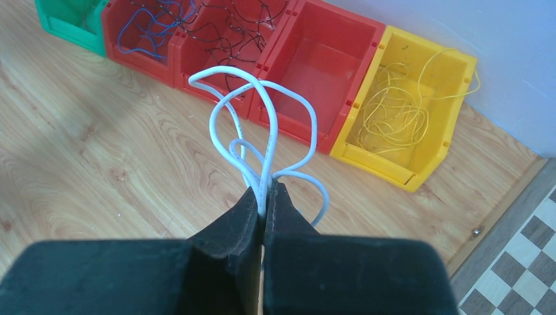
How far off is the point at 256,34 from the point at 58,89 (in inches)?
13.05

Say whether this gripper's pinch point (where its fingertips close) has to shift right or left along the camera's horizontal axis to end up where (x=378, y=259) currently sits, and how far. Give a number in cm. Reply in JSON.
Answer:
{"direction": "right", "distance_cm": 1.8}

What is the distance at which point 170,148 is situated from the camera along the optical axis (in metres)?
0.419

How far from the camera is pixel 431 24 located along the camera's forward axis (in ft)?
1.197

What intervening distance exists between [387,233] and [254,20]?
38.4cm

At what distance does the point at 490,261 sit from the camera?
345mm

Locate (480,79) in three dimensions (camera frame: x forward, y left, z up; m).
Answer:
(0.374, -0.276, 0.102)

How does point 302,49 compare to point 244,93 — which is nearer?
point 244,93

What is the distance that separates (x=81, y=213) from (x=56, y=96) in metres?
0.197

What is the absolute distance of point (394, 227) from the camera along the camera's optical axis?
0.382 m

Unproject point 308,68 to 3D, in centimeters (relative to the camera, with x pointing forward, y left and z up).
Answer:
(43.8, -5.2, 13.6)

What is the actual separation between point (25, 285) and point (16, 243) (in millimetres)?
510

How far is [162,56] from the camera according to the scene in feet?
1.461

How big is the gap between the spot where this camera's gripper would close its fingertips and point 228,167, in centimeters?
26.8

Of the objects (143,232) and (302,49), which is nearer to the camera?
(143,232)

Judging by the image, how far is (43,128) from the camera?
434mm

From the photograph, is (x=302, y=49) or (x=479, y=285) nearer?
(x=479, y=285)

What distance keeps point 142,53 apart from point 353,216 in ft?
1.342

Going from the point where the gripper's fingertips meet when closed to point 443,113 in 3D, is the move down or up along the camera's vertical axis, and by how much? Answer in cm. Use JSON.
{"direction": "up", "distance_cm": 7.1}

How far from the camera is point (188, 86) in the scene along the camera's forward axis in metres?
0.400

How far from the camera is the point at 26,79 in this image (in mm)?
454

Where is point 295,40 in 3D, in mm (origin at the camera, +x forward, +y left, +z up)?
(413, -30, 170)

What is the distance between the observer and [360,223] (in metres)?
0.385

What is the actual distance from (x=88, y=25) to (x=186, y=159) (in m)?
0.299

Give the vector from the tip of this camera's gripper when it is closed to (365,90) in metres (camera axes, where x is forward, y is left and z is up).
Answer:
(0.193, -0.116, 0.098)
